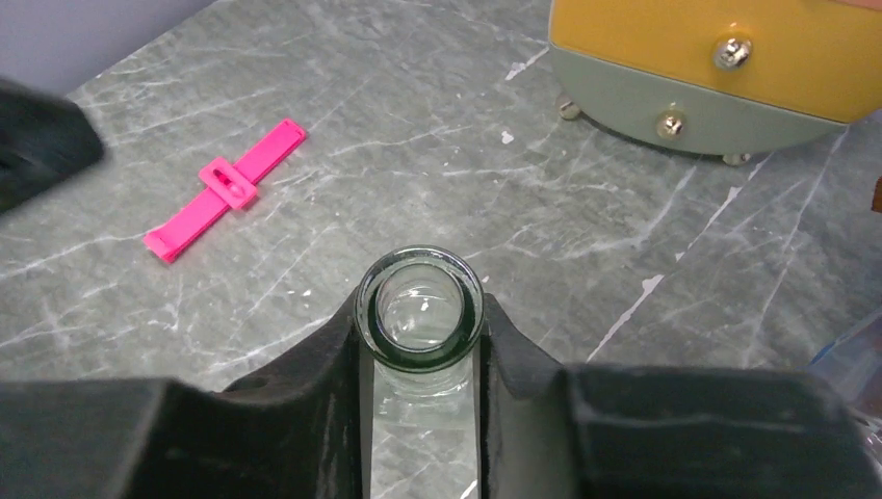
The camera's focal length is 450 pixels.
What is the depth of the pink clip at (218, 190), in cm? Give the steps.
Physical size ≈ 15.9 cm
Opposite edges: (147, 246), (301, 128)
Size in pixels = √((301 − 147)² + (246 − 128)²) = 194 px
Distance = focal length × physical size / size in pixels = 450 × 15.9 / 194 = 36.9 cm
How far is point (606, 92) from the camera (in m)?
0.354
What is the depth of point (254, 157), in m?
0.395
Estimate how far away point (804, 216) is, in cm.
39.2
